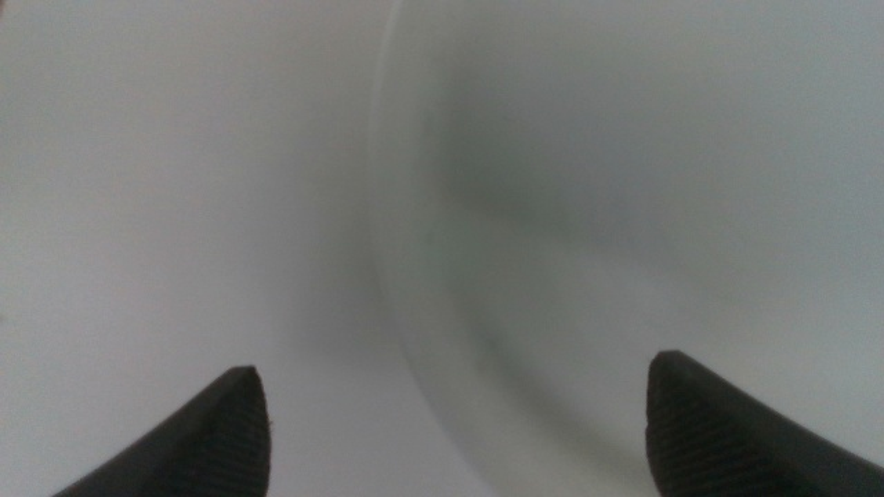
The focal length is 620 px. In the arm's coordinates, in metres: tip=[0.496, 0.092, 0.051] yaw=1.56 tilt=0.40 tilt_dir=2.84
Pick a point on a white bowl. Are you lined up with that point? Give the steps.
White bowl: pixel (627, 147)
Going straight down, the gripper lands at: (451, 375)
Gap right in the picture: about 0.044 m
Gap up in the picture: about 0.051 m
Picture right, in the arm's axes = (cos(yaw), sin(yaw)) = (cos(1.56), sin(1.56)) = (0.011, 1.000)
Picture up, in the arm's axes = (-sin(yaw), cos(yaw)) = (-1.000, 0.011)
Move = gap right * picture right + gap up * picture up = 0.044 * (0.011, 1.000) + 0.051 * (-1.000, 0.011) = (-0.051, 0.045) m
Target = tip + move = (0.496, 0.092) + (-0.051, 0.045) = (0.445, 0.137) m
Distance to move = sqrt((-0.051)^2 + 0.045^2) = 0.068 m
Lined up (within 0.02 m)? 0.068 >= 0.02, so no
